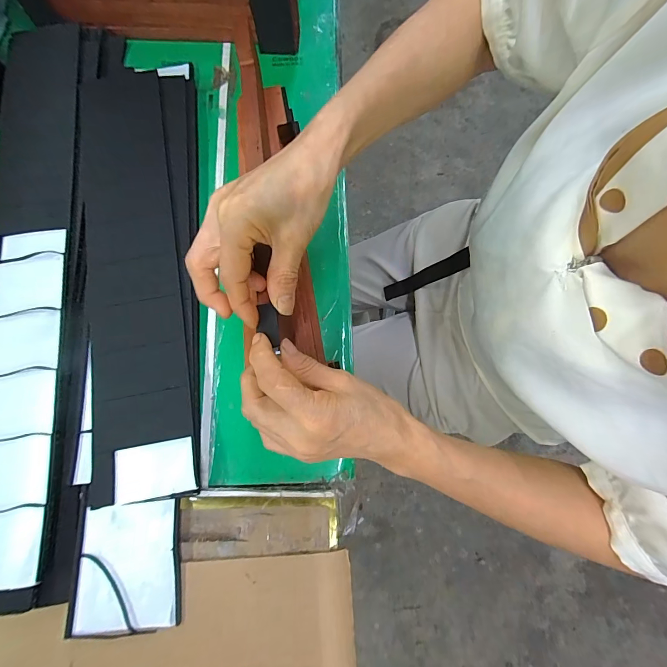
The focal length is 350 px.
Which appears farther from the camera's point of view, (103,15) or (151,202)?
(103,15)

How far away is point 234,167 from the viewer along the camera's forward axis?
0.437m

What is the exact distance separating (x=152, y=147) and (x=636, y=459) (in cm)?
53.7

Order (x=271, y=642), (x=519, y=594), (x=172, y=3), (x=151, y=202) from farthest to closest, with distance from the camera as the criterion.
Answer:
(x=519, y=594), (x=172, y=3), (x=151, y=202), (x=271, y=642)

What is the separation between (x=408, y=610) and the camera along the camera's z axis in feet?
3.020

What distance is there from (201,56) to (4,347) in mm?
439

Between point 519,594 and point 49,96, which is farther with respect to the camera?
point 519,594

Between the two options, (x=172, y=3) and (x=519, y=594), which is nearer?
(x=172, y=3)

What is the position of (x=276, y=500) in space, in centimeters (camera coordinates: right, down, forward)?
(-5.6, 16.5, 34.3)

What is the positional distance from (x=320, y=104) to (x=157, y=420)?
1.445 feet

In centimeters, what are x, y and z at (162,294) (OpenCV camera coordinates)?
(-18.2, -4.1, 36.9)

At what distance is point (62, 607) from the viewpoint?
32.1cm

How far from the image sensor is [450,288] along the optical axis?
19.84 inches

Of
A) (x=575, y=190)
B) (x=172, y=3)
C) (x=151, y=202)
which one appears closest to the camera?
(x=575, y=190)

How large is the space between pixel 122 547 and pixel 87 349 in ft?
0.649

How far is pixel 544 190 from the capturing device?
0.674 ft

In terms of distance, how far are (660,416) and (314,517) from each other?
28.5cm

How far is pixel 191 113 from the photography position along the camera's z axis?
0.440 m

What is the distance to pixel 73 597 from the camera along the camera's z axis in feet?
1.059

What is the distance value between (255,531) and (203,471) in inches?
3.12

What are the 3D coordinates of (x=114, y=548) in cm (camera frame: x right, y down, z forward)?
(-20.7, 20.4, 32.8)

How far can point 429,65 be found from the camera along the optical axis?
246 mm

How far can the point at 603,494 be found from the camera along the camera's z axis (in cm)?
24.2
